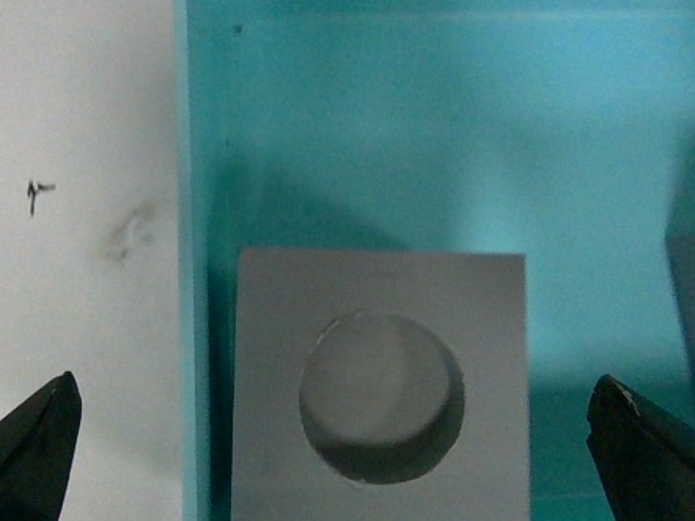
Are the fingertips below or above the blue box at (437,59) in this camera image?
Below
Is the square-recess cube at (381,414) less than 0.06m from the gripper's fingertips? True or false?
False
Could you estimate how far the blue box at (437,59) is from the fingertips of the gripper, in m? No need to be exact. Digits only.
0.22
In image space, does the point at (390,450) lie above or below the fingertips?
Below
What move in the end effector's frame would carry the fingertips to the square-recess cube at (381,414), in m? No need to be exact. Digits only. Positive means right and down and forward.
[0.03, 0.07, 0.07]
